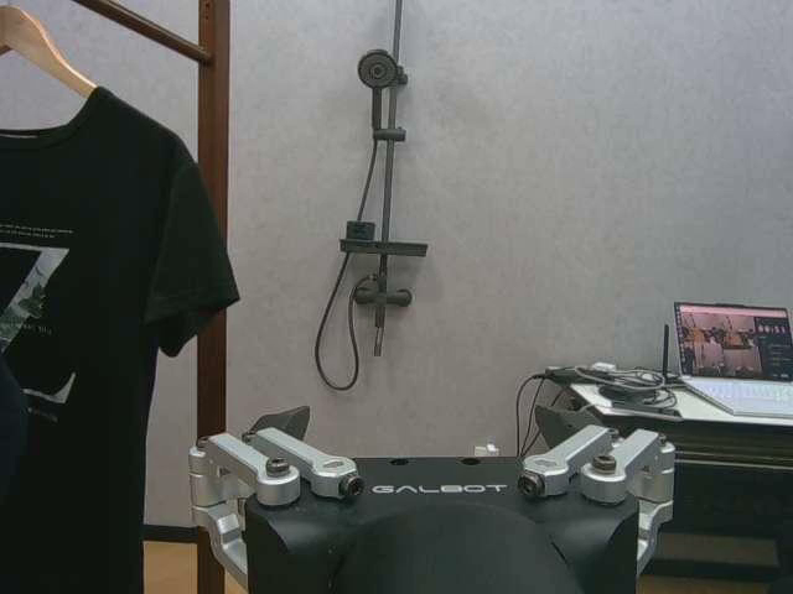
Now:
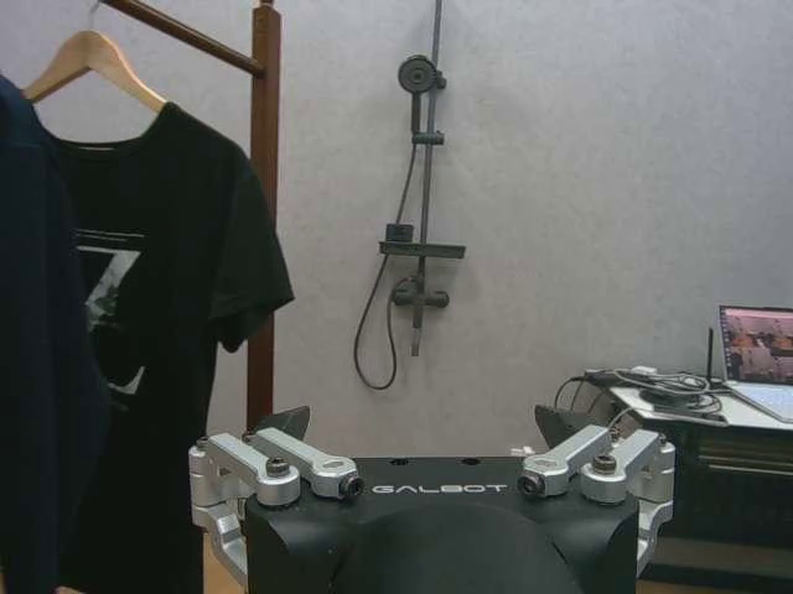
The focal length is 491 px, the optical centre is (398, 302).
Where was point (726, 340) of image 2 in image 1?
[681, 336]
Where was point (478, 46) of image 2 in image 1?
[440, 42]
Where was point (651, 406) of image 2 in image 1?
[610, 402]
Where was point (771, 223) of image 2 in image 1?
[722, 222]
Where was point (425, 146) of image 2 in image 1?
[386, 143]
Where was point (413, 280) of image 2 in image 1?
[374, 278]
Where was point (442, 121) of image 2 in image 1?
[404, 118]
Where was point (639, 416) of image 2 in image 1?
[599, 412]
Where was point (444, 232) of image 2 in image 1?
[406, 229]
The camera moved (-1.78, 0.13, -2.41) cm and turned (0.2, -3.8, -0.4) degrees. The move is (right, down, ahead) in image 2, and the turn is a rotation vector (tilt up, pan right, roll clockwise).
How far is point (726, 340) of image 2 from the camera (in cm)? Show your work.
Same point in image 1: (681, 336)
Lens distortion: small
Without the rotation = (681, 336) rotated by (-0.2, 3.8, 0.4) degrees = (726, 341)
Shift in y = 341 - 340 = 1 px, too small to triangulate
Estimated depth ≈ 142.9 cm
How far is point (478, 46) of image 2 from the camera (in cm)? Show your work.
Same point in image 1: (440, 42)
Lens distortion: small
Without the rotation = (440, 42) rotated by (-0.2, 3.8, 0.4) degrees = (475, 43)
Shift in x = 475 - 478 = -3 px, too small to triangulate
Estimated depth ≈ 162.2 cm
